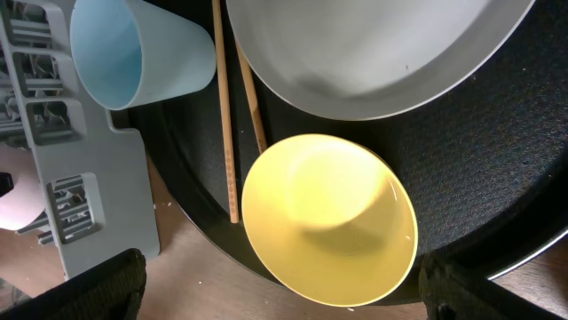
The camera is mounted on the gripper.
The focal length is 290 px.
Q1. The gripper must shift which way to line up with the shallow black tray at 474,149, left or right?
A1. right

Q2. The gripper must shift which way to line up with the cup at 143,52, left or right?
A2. left

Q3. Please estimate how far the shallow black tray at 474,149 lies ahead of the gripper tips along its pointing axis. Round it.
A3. 9 cm

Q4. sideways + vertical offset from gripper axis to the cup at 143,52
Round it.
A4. 8 cm left, 6 cm up

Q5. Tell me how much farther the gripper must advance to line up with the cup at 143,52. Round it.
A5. 11 cm

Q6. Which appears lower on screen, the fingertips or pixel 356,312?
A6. pixel 356,312

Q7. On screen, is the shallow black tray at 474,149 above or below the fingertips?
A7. above

